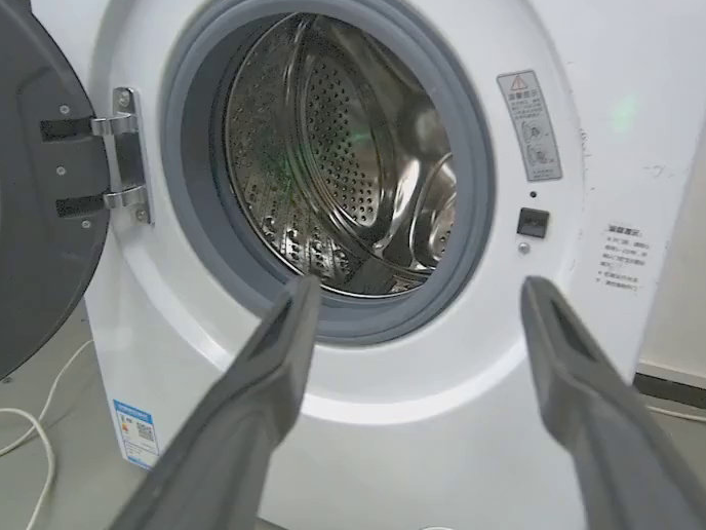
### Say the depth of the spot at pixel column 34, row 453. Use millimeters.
802 mm

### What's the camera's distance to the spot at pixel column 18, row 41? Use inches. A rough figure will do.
17 in

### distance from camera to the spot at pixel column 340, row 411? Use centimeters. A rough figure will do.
53 cm

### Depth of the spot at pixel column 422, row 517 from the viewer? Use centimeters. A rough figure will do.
52 cm

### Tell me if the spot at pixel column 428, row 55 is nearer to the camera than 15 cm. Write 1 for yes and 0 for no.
0

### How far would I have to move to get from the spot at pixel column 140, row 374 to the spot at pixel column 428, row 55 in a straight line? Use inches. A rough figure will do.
20 in

